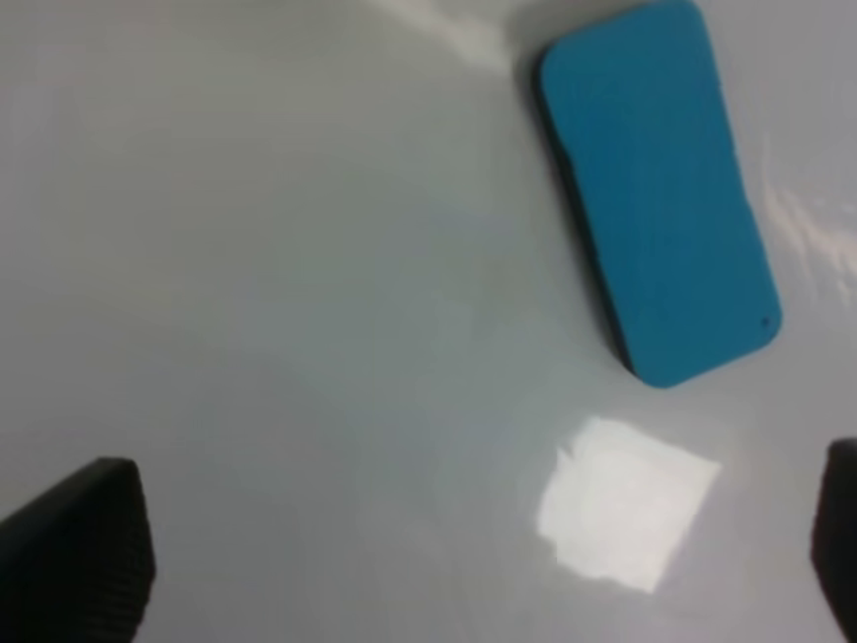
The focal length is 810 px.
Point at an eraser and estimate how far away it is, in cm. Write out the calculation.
Position in the image: (660, 188)
Opposite edges: (576, 222), (740, 167)
Apparent size = √((740 − 576)² + (222 − 167)²) = 173 px
Actual size ≈ 5.1 cm
Distance = focal length × actual size ÷ apparent size = 810 × 5.1 ÷ 173 = 23.9 cm
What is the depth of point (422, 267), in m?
0.246
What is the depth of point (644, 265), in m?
0.250
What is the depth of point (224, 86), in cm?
22.4
